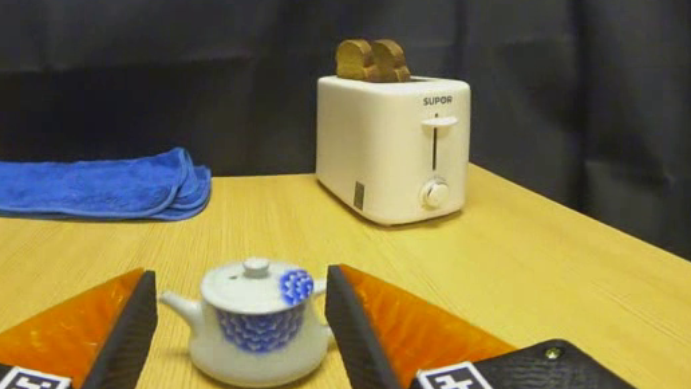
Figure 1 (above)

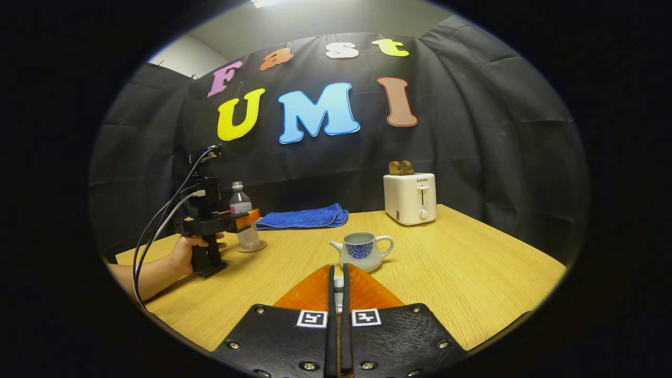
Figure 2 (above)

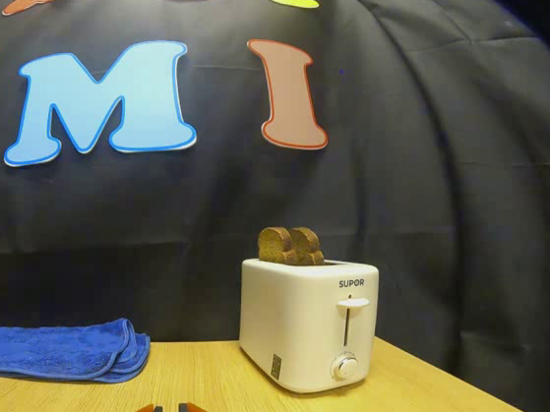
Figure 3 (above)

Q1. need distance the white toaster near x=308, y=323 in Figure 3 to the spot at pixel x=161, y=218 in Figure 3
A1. 308 mm.

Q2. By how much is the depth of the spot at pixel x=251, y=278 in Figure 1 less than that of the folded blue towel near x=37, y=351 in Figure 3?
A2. 85 mm.

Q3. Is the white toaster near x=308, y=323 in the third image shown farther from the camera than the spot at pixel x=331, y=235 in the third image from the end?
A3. No.

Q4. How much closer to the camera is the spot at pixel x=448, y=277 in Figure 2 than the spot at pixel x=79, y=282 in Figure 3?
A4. 241 mm.

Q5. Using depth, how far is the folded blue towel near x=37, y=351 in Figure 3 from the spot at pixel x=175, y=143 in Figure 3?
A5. 440 mm.

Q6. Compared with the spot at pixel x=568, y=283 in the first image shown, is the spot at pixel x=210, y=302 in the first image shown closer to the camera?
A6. Yes.

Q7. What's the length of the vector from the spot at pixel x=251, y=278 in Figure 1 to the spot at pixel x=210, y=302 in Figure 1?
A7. 24 mm.

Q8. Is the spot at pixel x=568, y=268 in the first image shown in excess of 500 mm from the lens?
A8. No.

